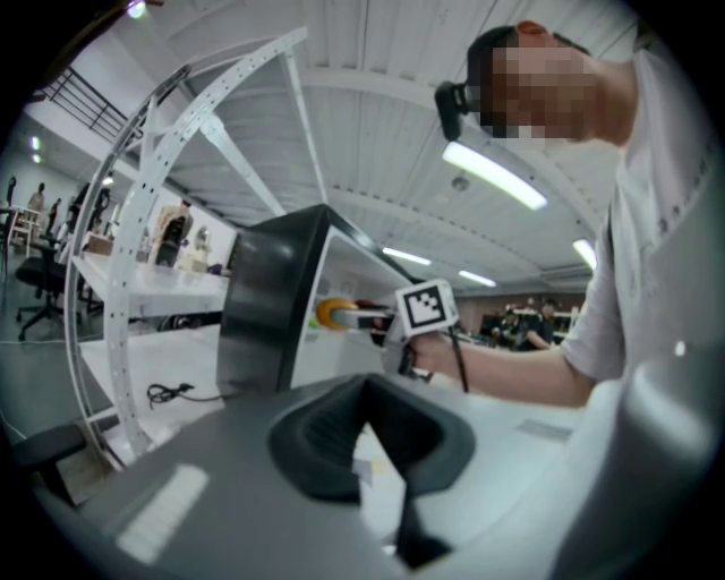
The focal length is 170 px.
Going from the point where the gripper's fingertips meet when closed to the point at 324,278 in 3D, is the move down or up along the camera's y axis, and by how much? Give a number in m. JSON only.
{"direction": "up", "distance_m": 0.089}

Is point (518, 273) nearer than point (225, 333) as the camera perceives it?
No

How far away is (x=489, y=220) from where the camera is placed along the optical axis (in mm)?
2315

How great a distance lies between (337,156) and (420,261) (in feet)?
9.85

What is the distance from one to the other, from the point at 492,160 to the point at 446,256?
11.020ft

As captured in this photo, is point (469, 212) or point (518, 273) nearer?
point (469, 212)

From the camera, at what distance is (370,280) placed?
57.4 cm

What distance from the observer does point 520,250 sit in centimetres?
272.9

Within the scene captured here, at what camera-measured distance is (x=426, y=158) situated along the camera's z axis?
1.63 m

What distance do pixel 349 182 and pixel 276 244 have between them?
2.76 metres

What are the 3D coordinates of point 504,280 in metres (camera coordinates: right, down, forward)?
(4.036, -0.271, 4.093)

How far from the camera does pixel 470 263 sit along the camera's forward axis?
4.11 m

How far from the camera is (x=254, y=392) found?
0.756 feet

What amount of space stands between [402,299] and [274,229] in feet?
0.81

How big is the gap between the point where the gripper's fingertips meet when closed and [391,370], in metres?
0.17

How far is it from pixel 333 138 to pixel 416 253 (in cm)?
345.9

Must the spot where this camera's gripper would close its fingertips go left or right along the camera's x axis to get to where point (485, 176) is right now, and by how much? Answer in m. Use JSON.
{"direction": "right", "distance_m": 1.101}

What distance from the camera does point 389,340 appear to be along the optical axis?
0.24 meters

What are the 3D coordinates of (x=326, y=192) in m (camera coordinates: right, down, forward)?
(-0.651, -1.715, 2.716)

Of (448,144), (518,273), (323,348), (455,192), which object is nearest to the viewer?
(323,348)

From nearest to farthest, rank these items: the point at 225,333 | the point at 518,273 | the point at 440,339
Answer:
1. the point at 440,339
2. the point at 225,333
3. the point at 518,273

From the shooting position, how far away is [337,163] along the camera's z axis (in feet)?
6.84

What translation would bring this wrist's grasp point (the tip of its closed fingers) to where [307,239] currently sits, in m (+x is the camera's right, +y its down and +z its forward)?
(-0.081, -0.118, 0.099)

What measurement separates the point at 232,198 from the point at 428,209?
109.74 inches

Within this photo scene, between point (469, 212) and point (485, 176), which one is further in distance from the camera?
point (469, 212)

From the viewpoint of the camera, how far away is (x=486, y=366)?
0.21m

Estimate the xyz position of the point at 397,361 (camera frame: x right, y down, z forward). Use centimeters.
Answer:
(5.2, 11.4, 25.4)
